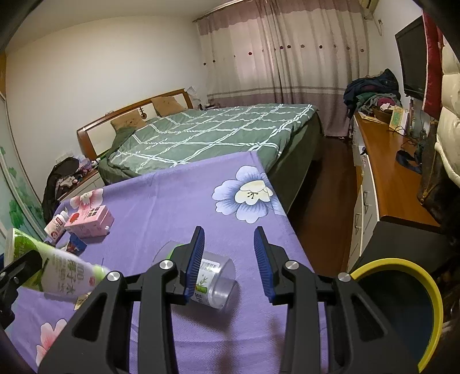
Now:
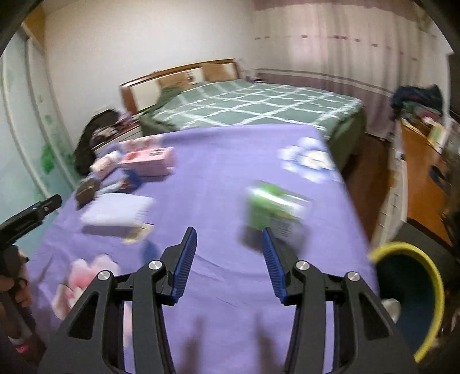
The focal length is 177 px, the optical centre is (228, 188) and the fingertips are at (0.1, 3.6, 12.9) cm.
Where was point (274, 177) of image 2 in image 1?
[206, 224]
